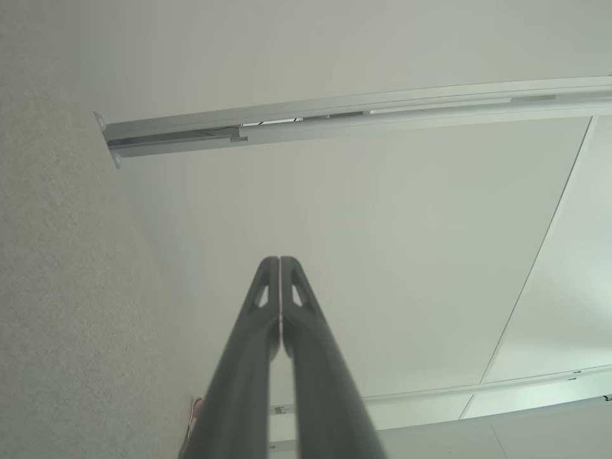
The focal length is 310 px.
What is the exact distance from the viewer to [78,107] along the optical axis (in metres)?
0.26

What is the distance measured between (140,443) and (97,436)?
0.326 feet

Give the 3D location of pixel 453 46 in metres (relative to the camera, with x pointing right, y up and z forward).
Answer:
(0.246, 0.305, 0.531)

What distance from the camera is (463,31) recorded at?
1.699 feet

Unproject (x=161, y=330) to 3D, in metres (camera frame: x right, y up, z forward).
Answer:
(-0.206, -0.144, 0.436)

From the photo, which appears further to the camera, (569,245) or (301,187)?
(569,245)

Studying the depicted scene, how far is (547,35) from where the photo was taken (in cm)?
52.7

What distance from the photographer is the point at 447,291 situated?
2.894 ft

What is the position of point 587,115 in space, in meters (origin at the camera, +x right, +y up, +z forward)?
(0.523, 0.213, 0.599)

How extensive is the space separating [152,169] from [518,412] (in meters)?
1.57

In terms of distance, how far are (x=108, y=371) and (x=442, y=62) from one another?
647 millimetres

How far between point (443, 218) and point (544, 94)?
0.30 m

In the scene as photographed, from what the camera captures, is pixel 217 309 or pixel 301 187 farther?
pixel 217 309

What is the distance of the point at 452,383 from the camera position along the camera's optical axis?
3.788 ft

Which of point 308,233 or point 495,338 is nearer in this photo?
point 308,233

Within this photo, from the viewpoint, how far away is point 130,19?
1.479 feet

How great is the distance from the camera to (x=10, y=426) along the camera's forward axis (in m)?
0.16

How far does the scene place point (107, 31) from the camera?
0.46 meters

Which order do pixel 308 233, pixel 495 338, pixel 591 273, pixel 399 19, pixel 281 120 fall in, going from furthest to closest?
pixel 495 338 > pixel 591 273 > pixel 308 233 > pixel 281 120 > pixel 399 19

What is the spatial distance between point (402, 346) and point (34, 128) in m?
1.03

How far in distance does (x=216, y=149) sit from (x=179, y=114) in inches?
3.57

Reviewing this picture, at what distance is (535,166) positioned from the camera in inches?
27.00

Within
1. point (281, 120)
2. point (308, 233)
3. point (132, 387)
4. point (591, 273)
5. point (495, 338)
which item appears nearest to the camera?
point (132, 387)
